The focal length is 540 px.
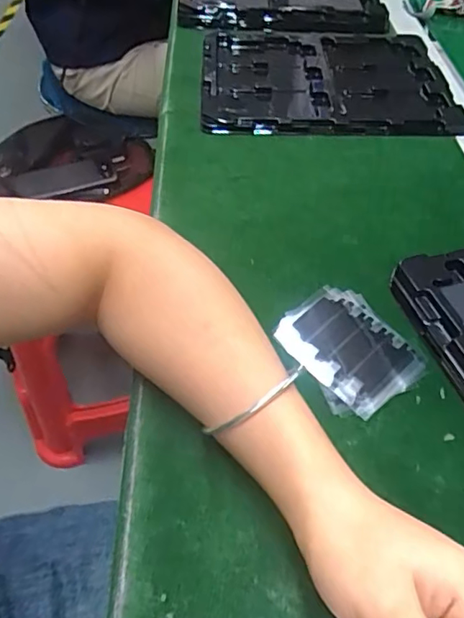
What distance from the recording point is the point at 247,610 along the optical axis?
266 mm

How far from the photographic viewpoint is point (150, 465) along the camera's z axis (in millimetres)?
313

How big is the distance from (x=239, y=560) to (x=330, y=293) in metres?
0.192

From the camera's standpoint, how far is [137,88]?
1.082 m

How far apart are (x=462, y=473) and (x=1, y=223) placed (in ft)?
0.976

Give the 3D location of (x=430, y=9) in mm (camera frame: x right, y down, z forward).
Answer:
(293, -443, 748)

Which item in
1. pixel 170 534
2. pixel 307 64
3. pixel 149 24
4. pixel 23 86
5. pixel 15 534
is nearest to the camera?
pixel 170 534

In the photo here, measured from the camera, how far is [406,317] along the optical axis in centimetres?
37.3

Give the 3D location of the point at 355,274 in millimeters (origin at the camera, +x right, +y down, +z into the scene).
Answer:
(95, -27, 404)

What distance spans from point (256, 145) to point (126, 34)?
663 millimetres

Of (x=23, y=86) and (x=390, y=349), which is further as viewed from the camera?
(x=23, y=86)

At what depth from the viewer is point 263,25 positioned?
2.276 feet

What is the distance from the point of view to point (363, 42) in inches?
26.02

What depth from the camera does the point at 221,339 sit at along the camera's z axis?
29.9cm

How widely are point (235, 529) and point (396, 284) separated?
20.2 cm

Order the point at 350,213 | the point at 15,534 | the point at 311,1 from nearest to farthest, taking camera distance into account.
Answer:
the point at 350,213
the point at 15,534
the point at 311,1

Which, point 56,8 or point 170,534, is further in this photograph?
point 56,8

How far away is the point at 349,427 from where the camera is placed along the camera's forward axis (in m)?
0.325

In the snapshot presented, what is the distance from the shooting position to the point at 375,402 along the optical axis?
1.103 ft

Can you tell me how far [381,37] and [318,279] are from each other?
1.503 feet

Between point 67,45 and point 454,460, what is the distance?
1055 mm

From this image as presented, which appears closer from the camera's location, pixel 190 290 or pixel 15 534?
pixel 190 290

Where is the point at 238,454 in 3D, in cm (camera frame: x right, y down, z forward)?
(0.4, 7.5, 28.3)
